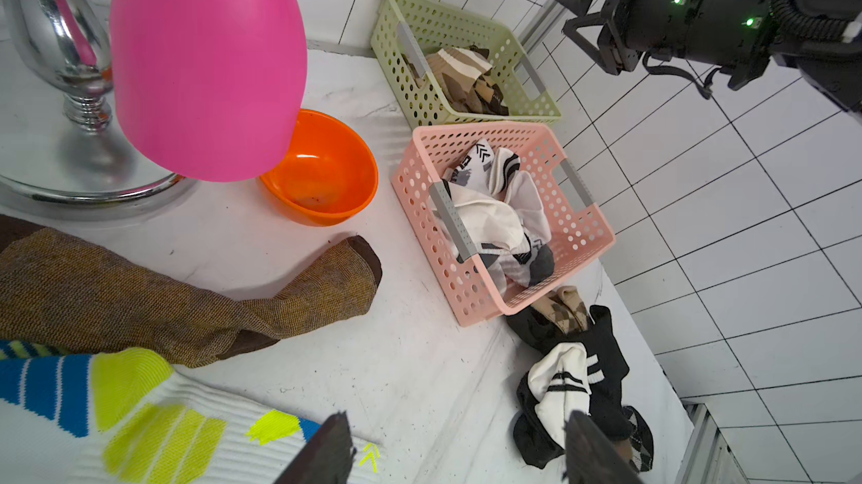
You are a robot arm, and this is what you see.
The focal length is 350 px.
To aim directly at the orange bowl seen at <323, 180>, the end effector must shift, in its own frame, down.
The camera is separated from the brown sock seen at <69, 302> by 20.4 cm.
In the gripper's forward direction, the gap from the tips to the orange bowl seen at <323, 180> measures 28.2 cm.
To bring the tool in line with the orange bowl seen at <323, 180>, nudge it left.
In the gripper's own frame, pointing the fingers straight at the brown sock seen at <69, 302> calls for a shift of 22.2 cm left and 4.0 cm down.
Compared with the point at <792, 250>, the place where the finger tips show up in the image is lower.
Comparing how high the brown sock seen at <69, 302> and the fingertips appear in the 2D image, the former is higher.
